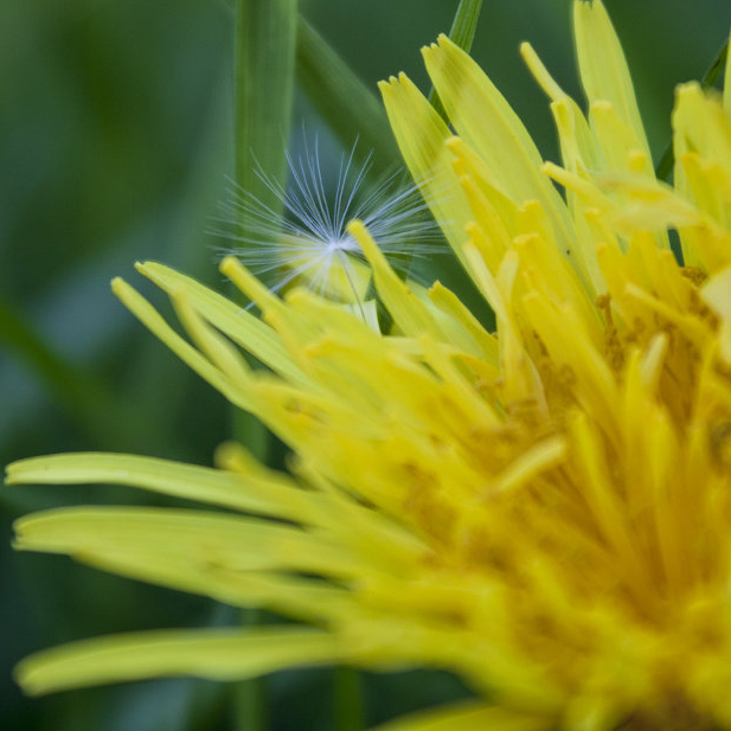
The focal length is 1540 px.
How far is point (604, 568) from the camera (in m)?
0.056
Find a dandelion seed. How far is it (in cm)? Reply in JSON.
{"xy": [325, 222], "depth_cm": 7.3}
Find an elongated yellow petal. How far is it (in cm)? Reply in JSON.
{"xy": [175, 656], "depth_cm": 5.0}
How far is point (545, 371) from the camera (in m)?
0.062
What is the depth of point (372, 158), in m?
0.068
